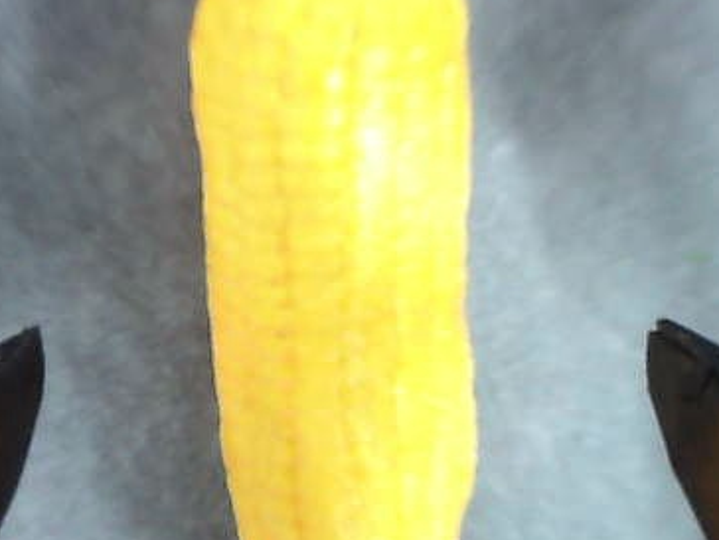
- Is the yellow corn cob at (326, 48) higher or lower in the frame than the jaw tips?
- Higher
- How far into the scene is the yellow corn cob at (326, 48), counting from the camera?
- 12.7 centimeters
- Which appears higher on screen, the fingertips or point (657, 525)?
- The fingertips
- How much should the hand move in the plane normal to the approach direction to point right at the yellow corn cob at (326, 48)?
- Left by 0.3 centimeters, then up by 4.4 centimeters
